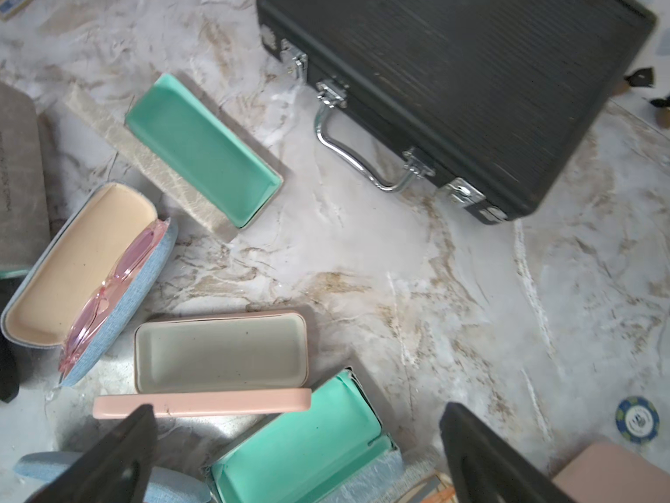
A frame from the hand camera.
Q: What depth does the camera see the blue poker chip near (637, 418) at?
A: About 325 mm from the camera.
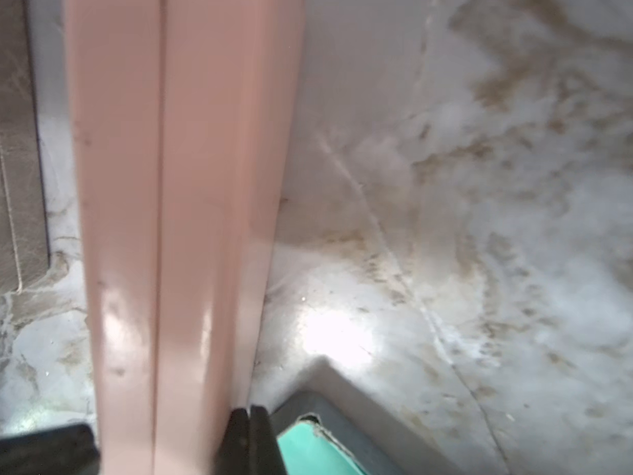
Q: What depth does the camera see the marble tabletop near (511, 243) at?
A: About 116 mm from the camera.
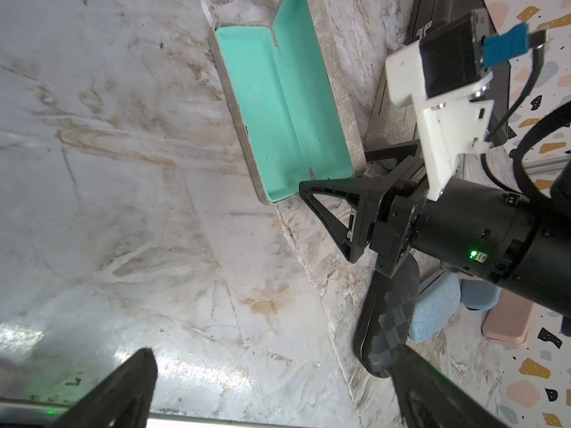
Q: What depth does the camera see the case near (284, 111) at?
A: About 266 mm from the camera.
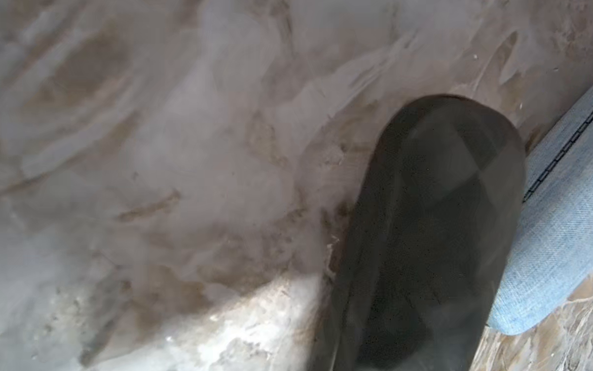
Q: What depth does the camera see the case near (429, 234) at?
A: About 102 mm from the camera.
